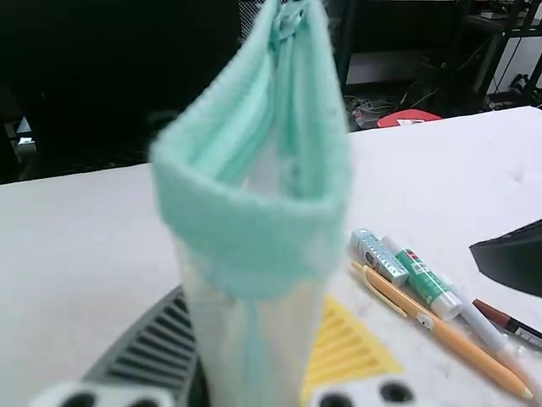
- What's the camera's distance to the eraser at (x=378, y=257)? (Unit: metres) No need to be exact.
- The eraser at (x=378, y=257) sits about 0.32 m away.
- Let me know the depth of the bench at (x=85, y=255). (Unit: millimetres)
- 325 mm from the camera.
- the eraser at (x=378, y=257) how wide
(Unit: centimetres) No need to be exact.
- Around 2 cm, I'd say.
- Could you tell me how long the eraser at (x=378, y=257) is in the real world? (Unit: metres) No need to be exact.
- It comes to about 0.06 m.
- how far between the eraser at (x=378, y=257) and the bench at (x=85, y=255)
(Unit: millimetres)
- My estimate is 247 mm.
